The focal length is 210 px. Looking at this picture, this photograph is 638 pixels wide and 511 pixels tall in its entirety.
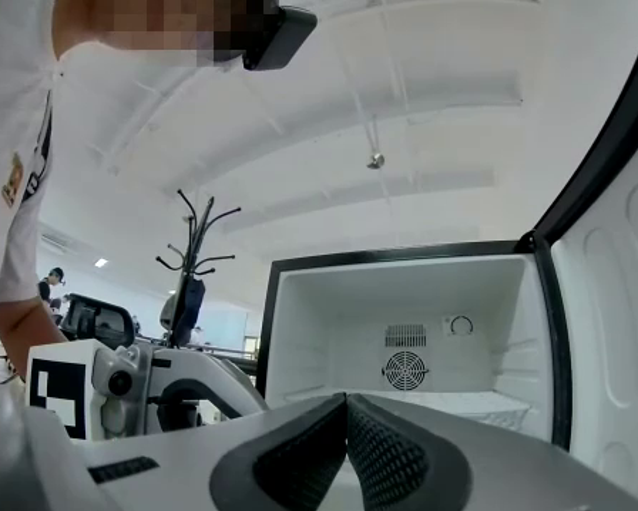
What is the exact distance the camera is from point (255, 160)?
3.28 m

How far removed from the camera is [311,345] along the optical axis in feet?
1.40

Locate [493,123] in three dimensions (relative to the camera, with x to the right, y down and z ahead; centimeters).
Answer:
(217.8, -180.8, 208.6)

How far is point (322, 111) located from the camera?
2565 millimetres

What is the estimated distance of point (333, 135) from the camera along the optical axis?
9.287 feet

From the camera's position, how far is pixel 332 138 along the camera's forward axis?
2868mm

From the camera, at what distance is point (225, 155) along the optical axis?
3275 millimetres

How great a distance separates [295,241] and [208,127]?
2.88 m

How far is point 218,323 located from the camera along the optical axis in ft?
20.04

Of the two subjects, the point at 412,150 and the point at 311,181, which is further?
the point at 311,181

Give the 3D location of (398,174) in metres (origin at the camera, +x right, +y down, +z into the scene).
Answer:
(1.204, -1.293, 3.170)

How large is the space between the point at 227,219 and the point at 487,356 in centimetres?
496.8

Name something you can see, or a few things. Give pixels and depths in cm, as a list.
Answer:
- round fan grille (405, 370): 40.6 cm
- coat stand (202, 227): 110.1 cm

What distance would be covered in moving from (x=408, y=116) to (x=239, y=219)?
3671mm

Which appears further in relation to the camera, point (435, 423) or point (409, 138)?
point (409, 138)

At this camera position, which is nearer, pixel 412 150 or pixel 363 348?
pixel 363 348

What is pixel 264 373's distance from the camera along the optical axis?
12.44 inches

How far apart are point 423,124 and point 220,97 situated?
2638 millimetres
